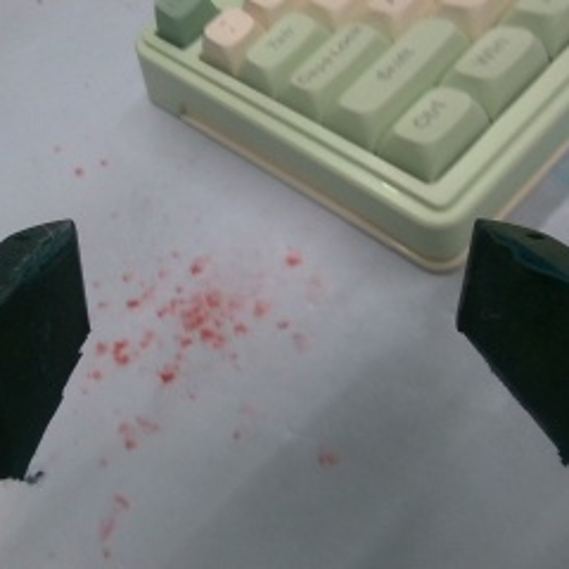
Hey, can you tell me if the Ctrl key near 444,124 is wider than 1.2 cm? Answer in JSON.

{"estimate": true}

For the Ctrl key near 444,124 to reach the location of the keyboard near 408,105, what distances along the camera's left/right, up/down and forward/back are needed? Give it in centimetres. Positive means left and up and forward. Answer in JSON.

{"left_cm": 0.5, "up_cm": 0.8, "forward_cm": 1.1}

